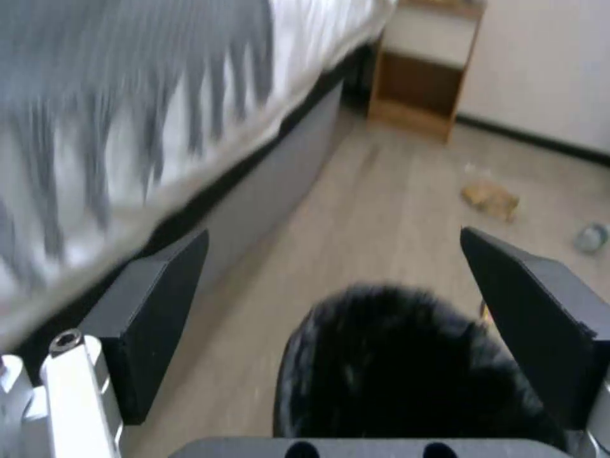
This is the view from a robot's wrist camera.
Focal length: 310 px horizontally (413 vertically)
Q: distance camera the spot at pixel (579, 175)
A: 57.0 inches.
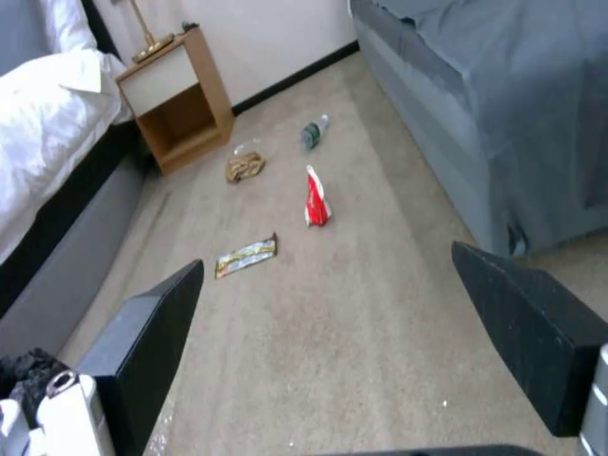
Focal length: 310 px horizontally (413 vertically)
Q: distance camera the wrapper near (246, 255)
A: 36.8 inches.
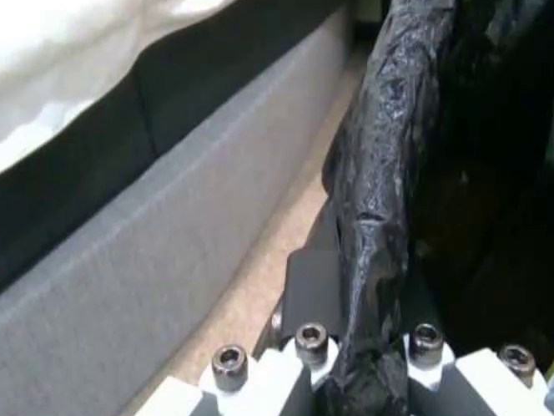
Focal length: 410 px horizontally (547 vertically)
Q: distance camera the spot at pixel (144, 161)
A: 19.6 inches.
